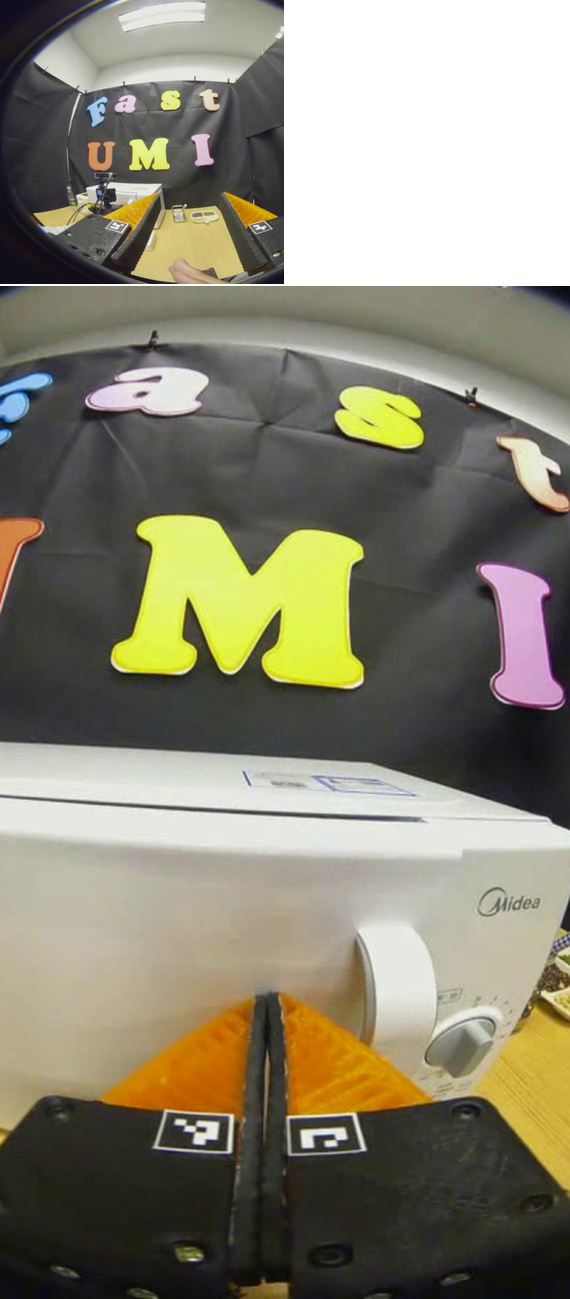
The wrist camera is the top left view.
- What is the depth value of the surface at [278, 116]?
a. 0.169 m
b. 0.414 m
c. 0.108 m
d. 0.265 m
- b.
- Find the distance between the microwave at [131, 193] and the camera.
a. 0.306 m
b. 0.619 m
c. 0.151 m
- b.
- What's nearer the camera in this picture, the surface at [161, 65] or the surface at [261, 78]?
a. the surface at [261, 78]
b. the surface at [161, 65]
- a.
